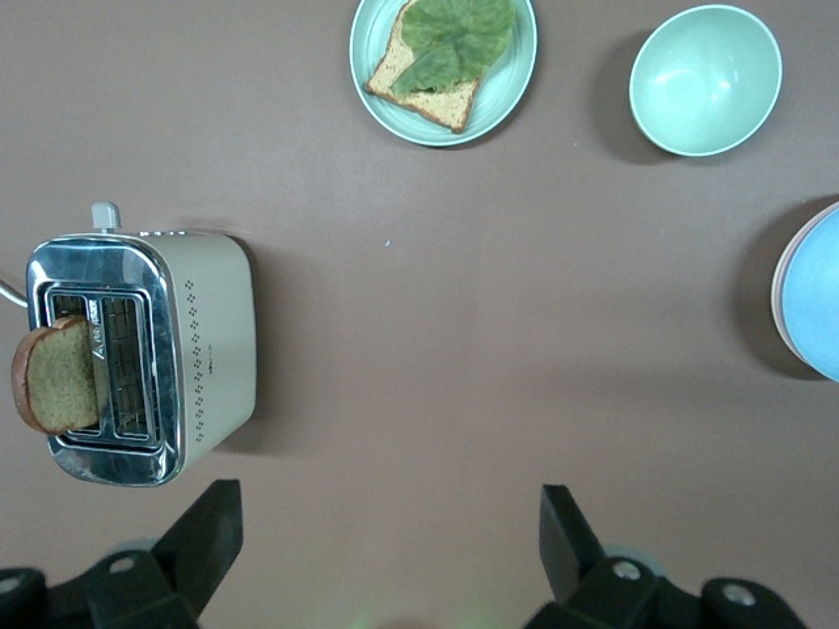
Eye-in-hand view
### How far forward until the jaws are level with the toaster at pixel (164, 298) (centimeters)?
30.0

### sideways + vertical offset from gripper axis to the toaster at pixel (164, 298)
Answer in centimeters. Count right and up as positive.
[-22.5, 5.6]

